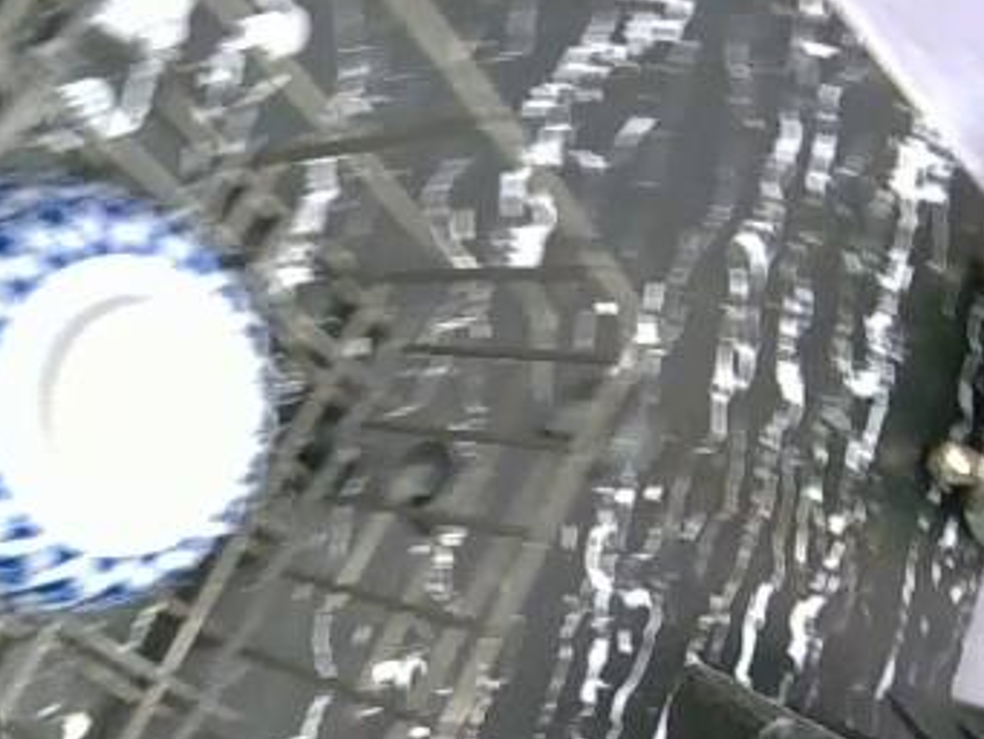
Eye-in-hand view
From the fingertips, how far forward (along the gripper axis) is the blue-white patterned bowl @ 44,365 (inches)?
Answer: 4.1 inches
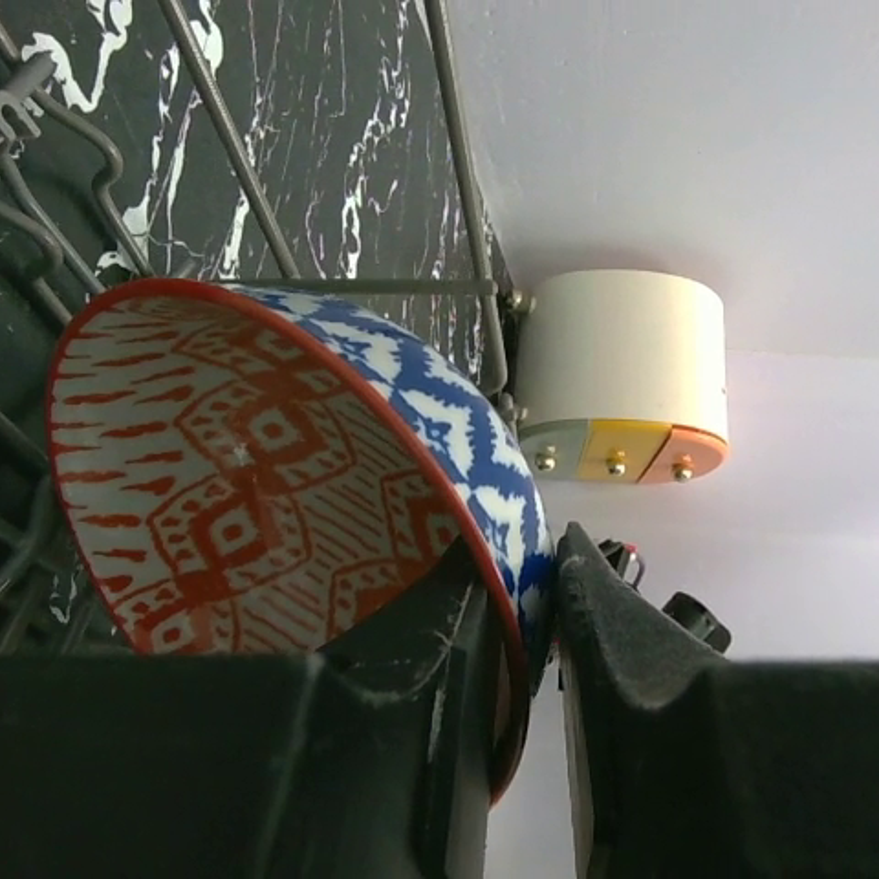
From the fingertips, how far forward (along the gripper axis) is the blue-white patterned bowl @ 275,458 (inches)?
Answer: 0.9 inches
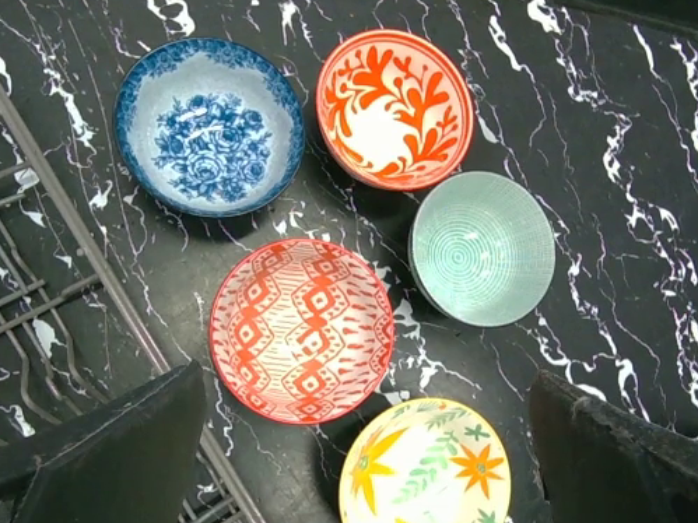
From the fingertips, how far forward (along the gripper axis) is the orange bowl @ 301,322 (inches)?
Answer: 6.1 inches
